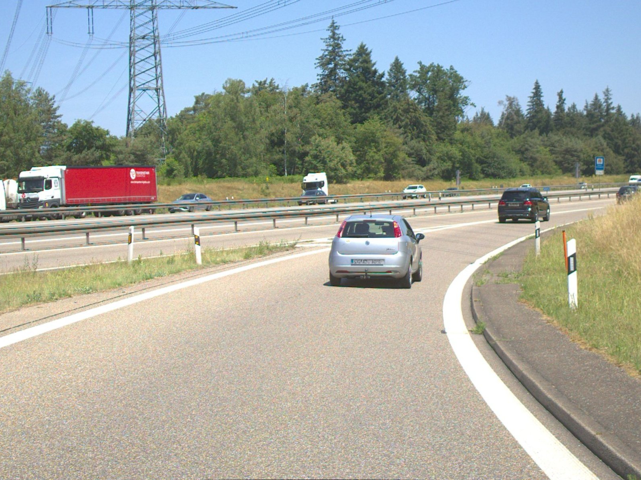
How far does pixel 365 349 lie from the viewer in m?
16.5

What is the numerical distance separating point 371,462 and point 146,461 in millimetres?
1454

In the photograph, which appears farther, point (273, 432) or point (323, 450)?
point (273, 432)

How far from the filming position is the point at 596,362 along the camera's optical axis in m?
14.2

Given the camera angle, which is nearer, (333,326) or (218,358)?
(218,358)

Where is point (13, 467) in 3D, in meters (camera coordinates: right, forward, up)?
(-1.86, 8.33, -1.38)

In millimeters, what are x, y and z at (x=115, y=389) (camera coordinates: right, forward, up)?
(-1818, 12122, -1316)

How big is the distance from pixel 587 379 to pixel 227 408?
3668 millimetres

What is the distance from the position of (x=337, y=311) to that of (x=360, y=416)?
37.2 ft

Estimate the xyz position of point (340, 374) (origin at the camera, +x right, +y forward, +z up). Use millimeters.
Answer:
(203, 13895, -1352)

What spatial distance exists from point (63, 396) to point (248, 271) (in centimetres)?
2152

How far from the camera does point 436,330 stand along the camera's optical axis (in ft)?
64.1

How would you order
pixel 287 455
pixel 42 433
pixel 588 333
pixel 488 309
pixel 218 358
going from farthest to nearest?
pixel 488 309 → pixel 588 333 → pixel 218 358 → pixel 42 433 → pixel 287 455

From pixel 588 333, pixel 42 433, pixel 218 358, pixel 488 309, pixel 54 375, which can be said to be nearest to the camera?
pixel 42 433

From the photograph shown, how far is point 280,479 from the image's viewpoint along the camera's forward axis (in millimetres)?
8267

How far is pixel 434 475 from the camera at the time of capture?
337 inches

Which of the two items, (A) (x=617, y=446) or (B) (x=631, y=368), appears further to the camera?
(B) (x=631, y=368)

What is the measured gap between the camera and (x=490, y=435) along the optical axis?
10333 millimetres

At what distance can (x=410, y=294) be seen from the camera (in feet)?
87.2

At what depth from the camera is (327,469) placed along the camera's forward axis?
8.60 m

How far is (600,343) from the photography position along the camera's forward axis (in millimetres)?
15444

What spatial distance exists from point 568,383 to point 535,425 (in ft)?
6.14

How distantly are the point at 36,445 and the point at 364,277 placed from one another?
17575 millimetres
